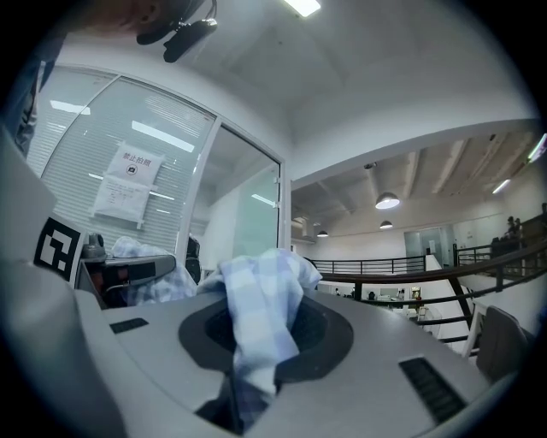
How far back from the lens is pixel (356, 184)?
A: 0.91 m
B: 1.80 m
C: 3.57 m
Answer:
C
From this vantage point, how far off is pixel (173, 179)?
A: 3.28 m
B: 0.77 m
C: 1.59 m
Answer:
B
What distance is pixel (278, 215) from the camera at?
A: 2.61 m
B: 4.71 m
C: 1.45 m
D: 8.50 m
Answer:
C
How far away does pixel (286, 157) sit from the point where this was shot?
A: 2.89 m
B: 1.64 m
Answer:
B
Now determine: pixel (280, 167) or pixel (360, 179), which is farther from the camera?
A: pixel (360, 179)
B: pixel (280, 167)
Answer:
A
